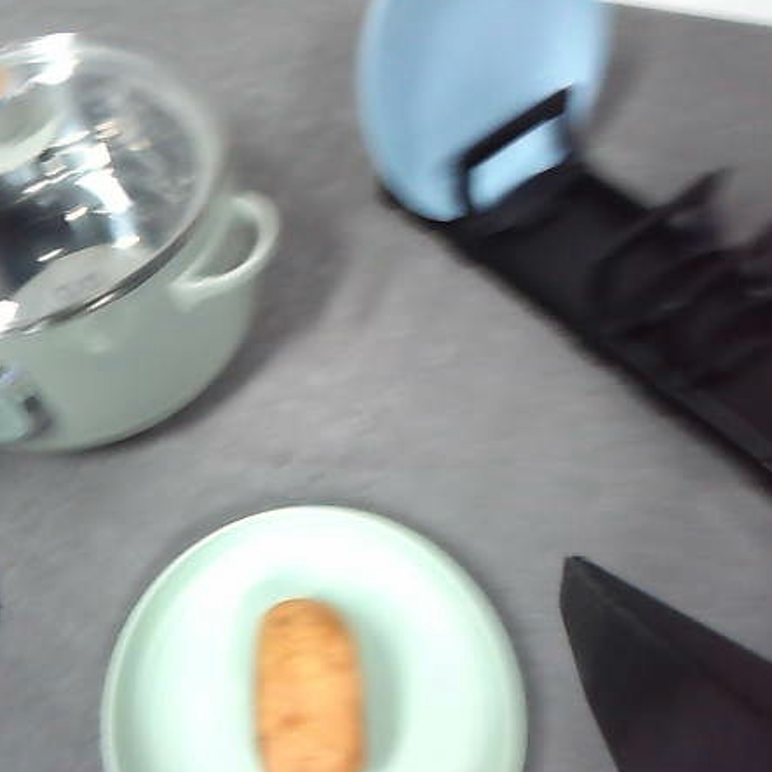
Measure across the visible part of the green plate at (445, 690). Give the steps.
Real size ~ 20.3 cm
Edge pixels: (110, 662), (514, 662)
Apparent size = 514 - 110 = 404 px
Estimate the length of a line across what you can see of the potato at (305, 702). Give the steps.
Real size ~ 4.8 cm
Edge pixels: (257, 702), (361, 702)
Apparent size = 361 - 257 = 104 px
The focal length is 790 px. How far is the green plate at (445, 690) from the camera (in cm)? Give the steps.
Depth = focal length * real size / apparent size = 790 * 20.3 / 404 = 39.7 cm
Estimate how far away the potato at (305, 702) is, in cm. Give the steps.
Depth = focal length * real size / apparent size = 790 * 4.8 / 104 = 36.5 cm
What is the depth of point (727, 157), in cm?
57.5
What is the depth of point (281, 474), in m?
0.480
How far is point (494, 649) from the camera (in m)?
0.392
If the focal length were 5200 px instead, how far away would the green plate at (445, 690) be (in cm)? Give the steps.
Depth = focal length * real size / apparent size = 5200 * 20.3 / 404 = 261.3 cm
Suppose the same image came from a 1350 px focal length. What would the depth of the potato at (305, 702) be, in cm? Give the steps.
Depth = focal length * real size / apparent size = 1350 * 4.8 / 104 = 62.3 cm
